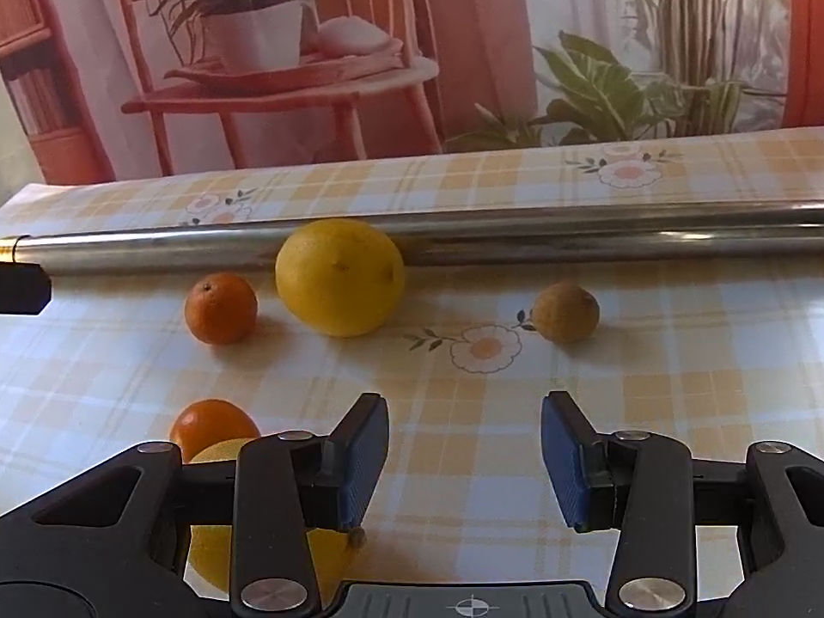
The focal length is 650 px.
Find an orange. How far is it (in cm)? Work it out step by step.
Position in the image: (219, 309)
Opposite edges: (220, 272), (220, 345)
Size in pixels = 345 - 272 = 73 px
Real size ≈ 3.6 cm
Distance from the camera = focal length · real size / size in pixels = 650 · 3.6 / 73 = 32.1 cm
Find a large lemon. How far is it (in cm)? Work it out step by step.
Position in the image: (338, 273)
Opposite edges: (275, 278), (404, 278)
Size in pixels = 404 - 275 = 129 px
Real size ≈ 5.9 cm
Distance from the camera = focal length · real size / size in pixels = 650 · 5.9 / 129 = 29.7 cm
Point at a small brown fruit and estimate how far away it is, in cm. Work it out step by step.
Position in the image: (563, 313)
Opposite edges: (539, 295), (592, 332)
Size in pixels = √((592 - 539)² + (332 - 295)²) = 65 px
Real size ≈ 2.8 cm
Distance from the camera = focal length · real size / size in pixels = 650 · 2.8 / 65 = 28.0 cm
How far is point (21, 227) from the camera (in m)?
0.48
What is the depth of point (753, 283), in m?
0.28
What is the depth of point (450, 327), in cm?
29.8
